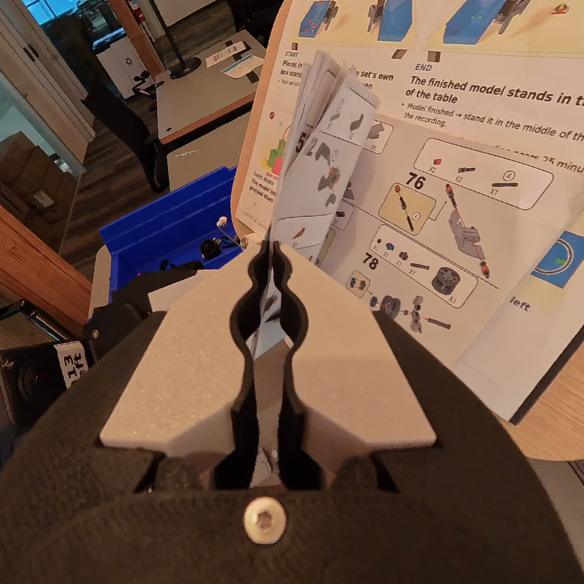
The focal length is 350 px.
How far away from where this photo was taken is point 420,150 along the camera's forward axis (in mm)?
210

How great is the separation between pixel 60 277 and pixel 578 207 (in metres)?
0.90

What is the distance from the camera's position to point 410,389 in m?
0.08

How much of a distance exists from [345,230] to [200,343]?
0.18 meters

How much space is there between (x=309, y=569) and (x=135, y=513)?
0.082 ft

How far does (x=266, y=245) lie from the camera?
0.409 ft

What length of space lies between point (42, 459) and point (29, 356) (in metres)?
0.16

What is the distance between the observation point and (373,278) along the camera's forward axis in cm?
23.4

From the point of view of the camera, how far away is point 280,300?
0.598 feet

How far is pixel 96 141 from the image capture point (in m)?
4.60

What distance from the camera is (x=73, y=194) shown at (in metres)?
3.69

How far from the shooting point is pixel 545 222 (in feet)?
0.56

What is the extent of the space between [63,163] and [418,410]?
16.589ft

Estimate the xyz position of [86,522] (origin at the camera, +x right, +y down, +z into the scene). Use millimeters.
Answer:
(-29, 32, 49)

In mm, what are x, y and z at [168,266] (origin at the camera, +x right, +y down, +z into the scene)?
(-228, -47, 623)

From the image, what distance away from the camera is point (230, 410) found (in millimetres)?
69

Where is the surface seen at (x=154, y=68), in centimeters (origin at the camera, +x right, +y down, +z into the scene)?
(-180.7, -291.8, 435.3)
